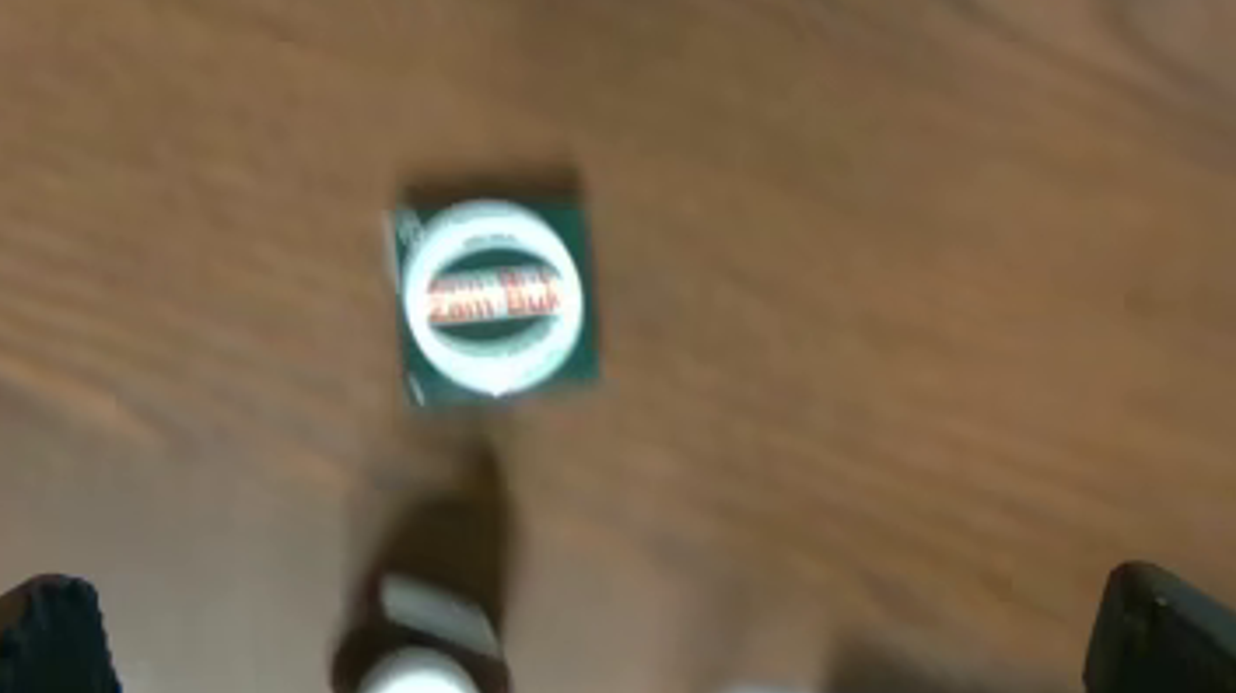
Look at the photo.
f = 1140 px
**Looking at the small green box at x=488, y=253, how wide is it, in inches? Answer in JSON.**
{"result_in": 2.5}

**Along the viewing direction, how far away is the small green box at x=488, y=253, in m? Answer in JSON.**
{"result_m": 0.373}

